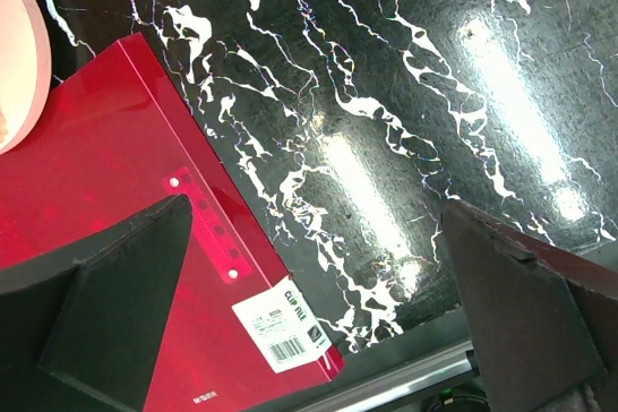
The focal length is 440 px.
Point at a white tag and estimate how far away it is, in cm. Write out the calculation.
Position in the image: (279, 319)
Opposite edges: (261, 292), (305, 364)
Span in the image = √((305 − 261)² + (364 − 292)²) = 84 px
Physical span ≈ 7.0 cm
Distance = focal length × physical span ÷ span in the image = 440 × 7.0 ÷ 84 = 36.7 cm
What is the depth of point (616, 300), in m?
0.066
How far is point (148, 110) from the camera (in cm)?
33.4
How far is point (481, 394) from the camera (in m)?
0.349
